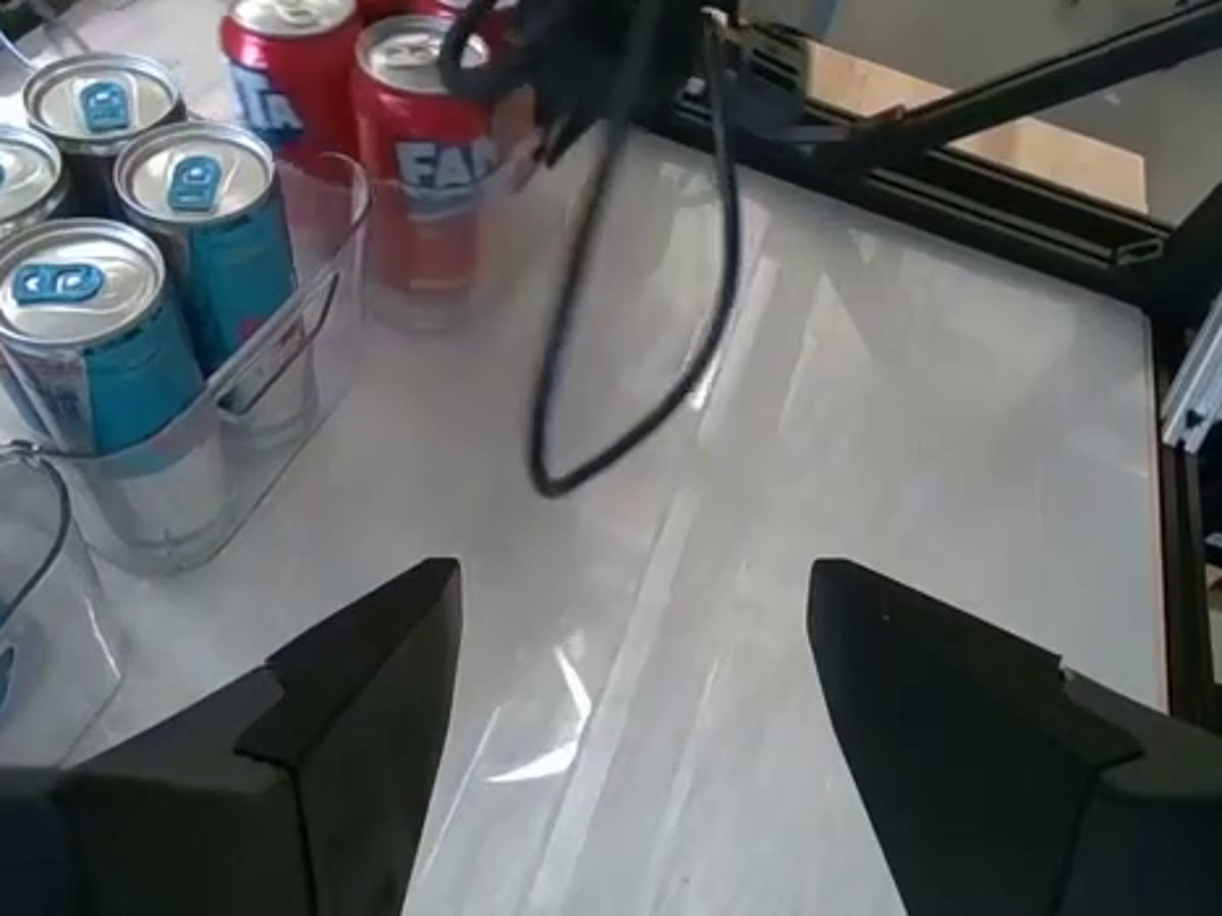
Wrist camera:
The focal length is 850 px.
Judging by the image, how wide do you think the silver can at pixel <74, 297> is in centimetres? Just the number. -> 4.7
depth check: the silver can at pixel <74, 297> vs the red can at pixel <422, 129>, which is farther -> red can
